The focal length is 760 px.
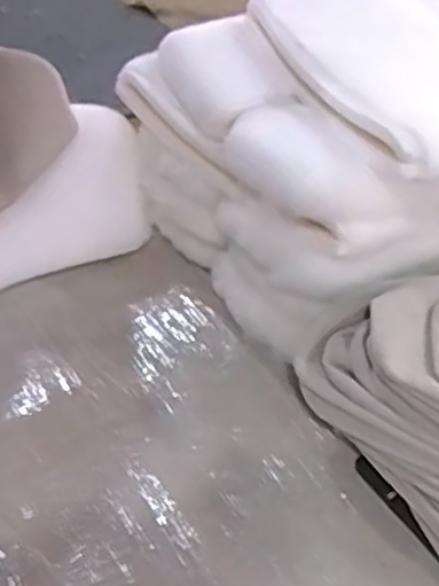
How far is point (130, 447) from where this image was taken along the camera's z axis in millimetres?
883

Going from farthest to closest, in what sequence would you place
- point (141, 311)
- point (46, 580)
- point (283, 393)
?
point (141, 311)
point (283, 393)
point (46, 580)

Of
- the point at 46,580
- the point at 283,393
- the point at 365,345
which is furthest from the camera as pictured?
the point at 283,393

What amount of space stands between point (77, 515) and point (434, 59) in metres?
0.778

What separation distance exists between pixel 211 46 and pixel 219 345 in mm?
413

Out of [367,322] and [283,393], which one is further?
[283,393]

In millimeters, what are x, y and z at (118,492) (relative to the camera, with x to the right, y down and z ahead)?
(-115, 227, 833)

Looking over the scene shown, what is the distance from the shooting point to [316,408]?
855mm

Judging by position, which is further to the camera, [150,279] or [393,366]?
[150,279]

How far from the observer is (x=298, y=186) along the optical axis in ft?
2.893

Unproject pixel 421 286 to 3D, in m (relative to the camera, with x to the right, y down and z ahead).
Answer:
(0.225, -0.003, 0.880)

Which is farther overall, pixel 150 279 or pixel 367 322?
pixel 150 279

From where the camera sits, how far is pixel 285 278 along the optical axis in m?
0.935

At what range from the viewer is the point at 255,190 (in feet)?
2.971

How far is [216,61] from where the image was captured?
110.5cm

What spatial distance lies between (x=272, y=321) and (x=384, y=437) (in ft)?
0.796

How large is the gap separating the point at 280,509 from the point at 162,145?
1.784 feet

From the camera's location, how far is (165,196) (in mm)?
1108

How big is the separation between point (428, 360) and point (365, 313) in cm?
9.2

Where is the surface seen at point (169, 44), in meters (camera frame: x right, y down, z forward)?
(-0.071, -0.328, 1.078)

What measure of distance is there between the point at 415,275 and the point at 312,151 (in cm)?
18.5

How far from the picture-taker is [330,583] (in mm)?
770

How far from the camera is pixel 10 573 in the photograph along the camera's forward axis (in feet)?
2.489
